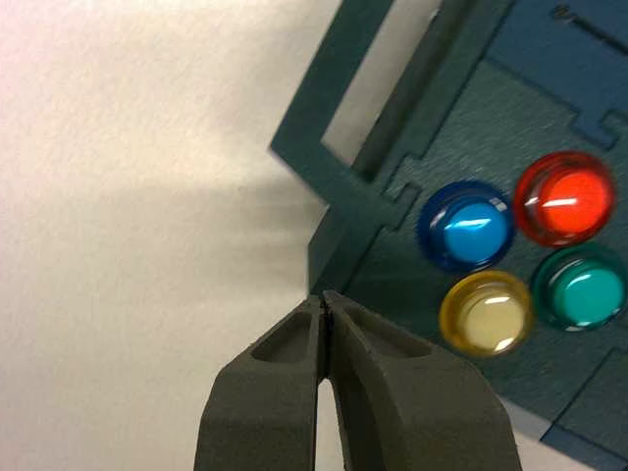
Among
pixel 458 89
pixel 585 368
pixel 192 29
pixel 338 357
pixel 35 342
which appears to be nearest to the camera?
pixel 338 357

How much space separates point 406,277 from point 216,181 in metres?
0.123

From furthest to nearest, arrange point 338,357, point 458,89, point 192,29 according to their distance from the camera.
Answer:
point 192,29 > point 458,89 > point 338,357

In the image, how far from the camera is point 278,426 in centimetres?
6.9

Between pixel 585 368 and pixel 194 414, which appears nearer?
pixel 585 368

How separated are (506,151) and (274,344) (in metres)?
0.105

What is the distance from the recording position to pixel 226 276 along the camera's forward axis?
245mm

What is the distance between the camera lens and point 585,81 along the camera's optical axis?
0.144 meters

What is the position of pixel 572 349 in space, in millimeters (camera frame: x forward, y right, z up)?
(167, 99, -44)

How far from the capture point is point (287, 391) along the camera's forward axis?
0.076m

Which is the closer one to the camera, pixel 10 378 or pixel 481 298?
pixel 481 298

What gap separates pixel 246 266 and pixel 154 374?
0.093 m

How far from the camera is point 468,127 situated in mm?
145

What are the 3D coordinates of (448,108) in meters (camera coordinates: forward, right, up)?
(0.143, 0.044, 0.042)

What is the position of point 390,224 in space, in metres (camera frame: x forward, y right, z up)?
(0.153, 0.027, 0.004)

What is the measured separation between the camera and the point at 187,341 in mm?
255

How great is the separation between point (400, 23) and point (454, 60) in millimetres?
88

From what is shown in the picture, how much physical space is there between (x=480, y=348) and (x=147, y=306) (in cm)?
18.4

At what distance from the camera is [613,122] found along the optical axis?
148 mm

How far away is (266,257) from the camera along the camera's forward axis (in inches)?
9.54

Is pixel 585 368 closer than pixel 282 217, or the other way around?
pixel 585 368

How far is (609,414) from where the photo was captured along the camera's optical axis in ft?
0.570

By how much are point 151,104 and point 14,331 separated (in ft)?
0.542
